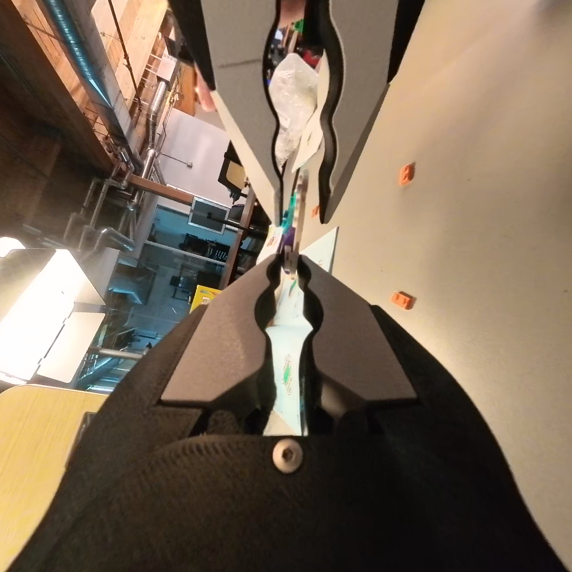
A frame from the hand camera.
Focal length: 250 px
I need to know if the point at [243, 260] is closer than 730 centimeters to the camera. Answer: yep
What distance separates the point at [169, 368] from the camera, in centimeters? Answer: The point at [169, 368] sits about 7.3 centimeters away.
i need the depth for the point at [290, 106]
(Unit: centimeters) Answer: Somewhere near 56.6 centimeters.
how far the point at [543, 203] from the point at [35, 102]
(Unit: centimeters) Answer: It's about 463.3 centimeters.
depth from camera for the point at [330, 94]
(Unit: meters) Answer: Roughly 0.109 meters.
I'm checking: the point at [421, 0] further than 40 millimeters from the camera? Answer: yep
